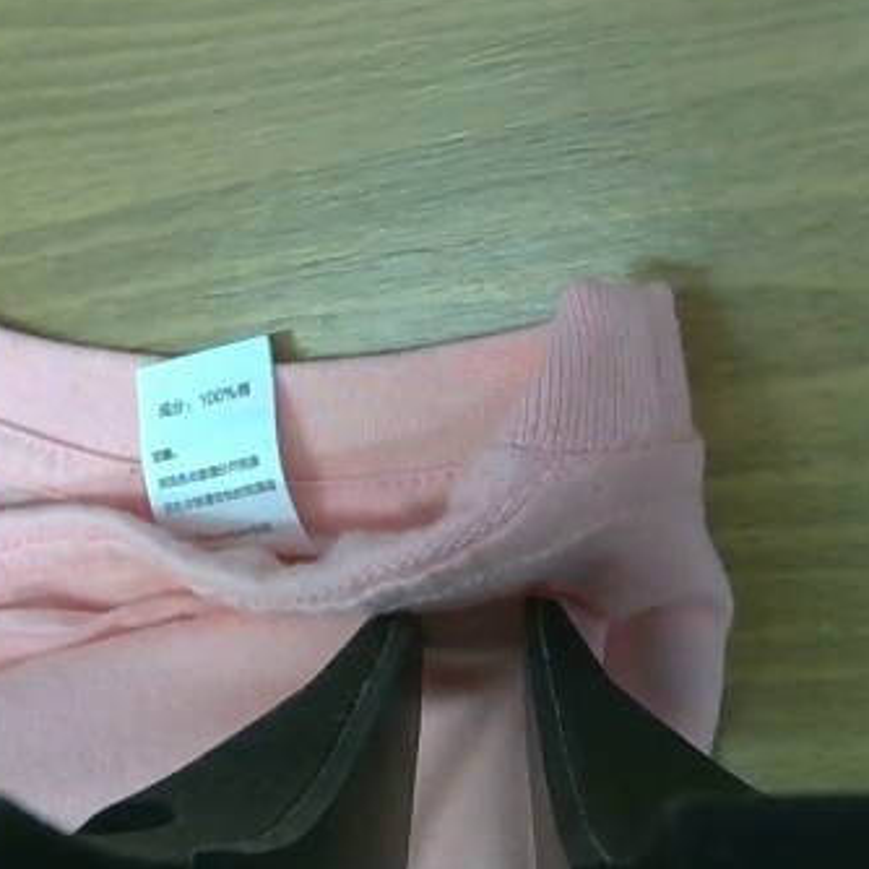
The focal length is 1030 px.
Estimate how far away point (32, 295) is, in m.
0.173
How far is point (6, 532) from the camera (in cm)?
17.0
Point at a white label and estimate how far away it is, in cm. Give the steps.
Location: (214, 443)
Edge pixels: (197, 352), (228, 534)
Apparent size = √((228 − 197)² + (534 − 352)²) = 185 px
Actual size ≈ 2.9 cm
Depth = focal length × actual size ÷ apparent size = 1030 × 2.9 ÷ 185 = 16.1 cm
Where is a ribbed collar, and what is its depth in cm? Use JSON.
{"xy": [581, 417], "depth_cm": 13.4}
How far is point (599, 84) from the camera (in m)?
0.135
